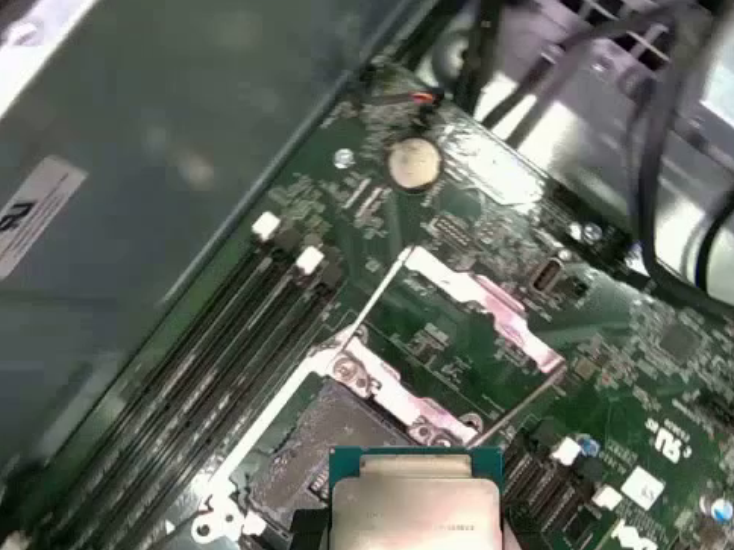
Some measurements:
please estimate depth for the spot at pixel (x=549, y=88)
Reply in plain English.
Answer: It's roughly 0.247m from the lens.
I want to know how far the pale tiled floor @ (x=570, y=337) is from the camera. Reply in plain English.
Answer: There isn't a pale tiled floor in this view.
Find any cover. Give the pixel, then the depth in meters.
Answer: (x=502, y=325), 0.233m
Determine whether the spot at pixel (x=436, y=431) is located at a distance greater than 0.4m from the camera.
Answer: Nope
